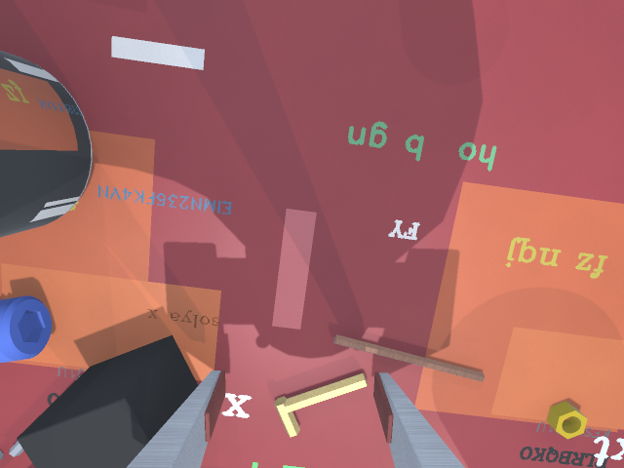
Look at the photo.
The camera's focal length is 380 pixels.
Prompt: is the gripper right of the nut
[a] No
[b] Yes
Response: [a] No

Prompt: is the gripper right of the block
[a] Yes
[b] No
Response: [a] Yes

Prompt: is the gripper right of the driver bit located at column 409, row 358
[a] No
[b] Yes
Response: [a] No

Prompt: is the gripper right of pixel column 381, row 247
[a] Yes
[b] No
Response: [b] No

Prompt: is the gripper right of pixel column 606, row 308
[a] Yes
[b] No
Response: [b] No

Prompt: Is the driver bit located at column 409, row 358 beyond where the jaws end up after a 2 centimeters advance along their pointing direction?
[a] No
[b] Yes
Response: [a] No

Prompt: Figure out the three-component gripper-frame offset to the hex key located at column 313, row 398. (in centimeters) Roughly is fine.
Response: Right by 1 centimeter, then down by 1 centimeter, then forward by 0 centimeters.

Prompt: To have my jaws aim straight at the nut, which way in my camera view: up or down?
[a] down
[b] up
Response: [a] down

